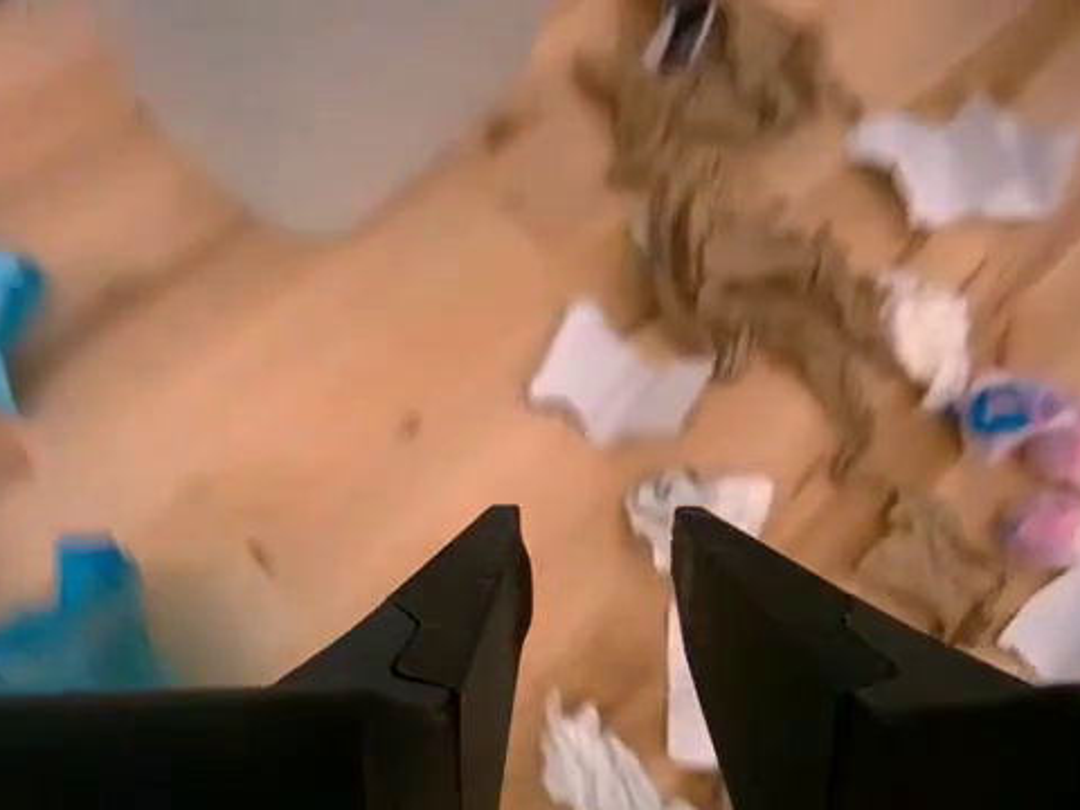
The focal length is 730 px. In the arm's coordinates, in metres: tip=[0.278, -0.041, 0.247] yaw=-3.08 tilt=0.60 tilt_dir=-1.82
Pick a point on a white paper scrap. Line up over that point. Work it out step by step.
White paper scrap: at (1074, 633)
Spot straight below the gripper: (452, 564)
Gap right in the image ≈ 0.341 m
Gap up in the image ≈ -0.038 m
Image right, in the arm's axes = (cos(yaw), sin(yaw)) = (cos(-3.08), sin(-3.08)) = (-0.998, -0.062)
Image up, in the arm's axes = (-sin(yaw), cos(yaw)) = (0.062, -0.998)
Move = gap right * image right + gap up * image up = 0.341 * (-0.998, -0.062) + (-0.038) * (0.062, -0.998) = (-0.343, 0.017) m
New position = tip + move = (0.278, -0.041) + (-0.343, 0.017) = (-0.065, -0.024) m
Length of the move = sqrt((-0.343)^2 + 0.017^2) = 0.343 m
Already lined up (within 0.02 m)? 0.343 >= 0.02, so no
